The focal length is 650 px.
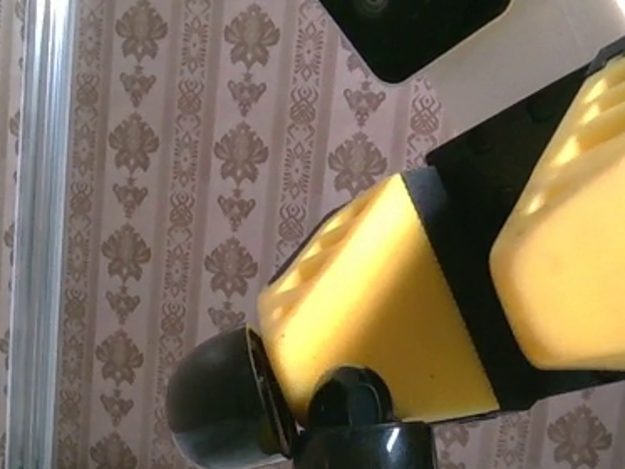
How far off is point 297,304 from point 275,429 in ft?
0.100

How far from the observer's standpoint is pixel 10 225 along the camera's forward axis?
0.831 m

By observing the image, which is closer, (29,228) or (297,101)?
(297,101)

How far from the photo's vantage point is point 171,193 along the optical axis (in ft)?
2.673

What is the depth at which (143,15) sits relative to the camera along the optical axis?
2.699 feet

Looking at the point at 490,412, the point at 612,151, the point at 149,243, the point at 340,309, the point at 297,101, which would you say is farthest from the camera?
the point at 149,243

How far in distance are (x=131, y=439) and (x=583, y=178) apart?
0.852 meters

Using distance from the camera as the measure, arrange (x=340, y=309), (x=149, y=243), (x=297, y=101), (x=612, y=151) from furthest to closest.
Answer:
1. (x=149, y=243)
2. (x=297, y=101)
3. (x=340, y=309)
4. (x=612, y=151)

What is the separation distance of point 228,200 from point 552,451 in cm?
47.0

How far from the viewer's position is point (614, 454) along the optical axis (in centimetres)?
66.8

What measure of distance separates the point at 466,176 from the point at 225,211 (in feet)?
2.140

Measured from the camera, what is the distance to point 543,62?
0.161m

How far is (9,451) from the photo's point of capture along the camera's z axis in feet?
2.796

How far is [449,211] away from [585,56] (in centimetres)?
4.9

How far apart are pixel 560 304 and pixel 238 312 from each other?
28.86 inches

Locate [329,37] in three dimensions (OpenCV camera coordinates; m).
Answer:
(0.020, -0.221, 0.758)

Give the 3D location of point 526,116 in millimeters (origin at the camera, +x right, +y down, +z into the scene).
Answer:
(48, -26, 146)

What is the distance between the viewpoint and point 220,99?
0.796m

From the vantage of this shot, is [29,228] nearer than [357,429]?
No

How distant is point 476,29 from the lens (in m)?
0.150

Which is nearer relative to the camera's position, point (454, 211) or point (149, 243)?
point (454, 211)

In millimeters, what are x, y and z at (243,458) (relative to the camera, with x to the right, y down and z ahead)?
(-10, 31, 90)

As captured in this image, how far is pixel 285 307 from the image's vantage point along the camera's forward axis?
0.384 feet
